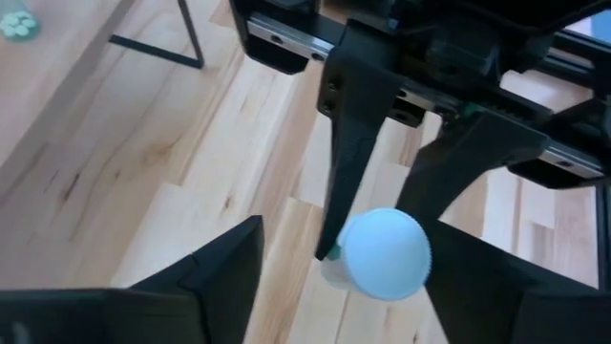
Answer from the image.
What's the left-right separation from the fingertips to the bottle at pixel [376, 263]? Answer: Right 0.9cm
